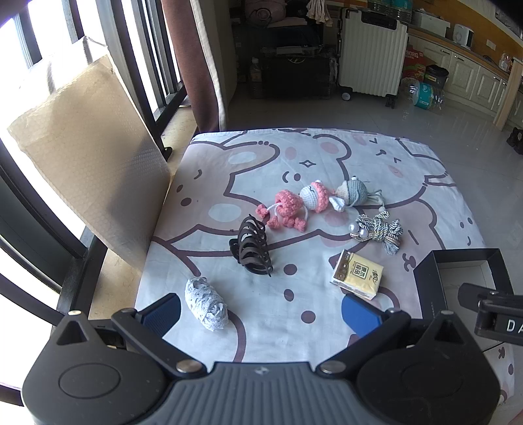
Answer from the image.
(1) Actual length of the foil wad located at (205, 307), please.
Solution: 3.3in.
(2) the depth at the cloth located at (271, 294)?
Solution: 13.9in.
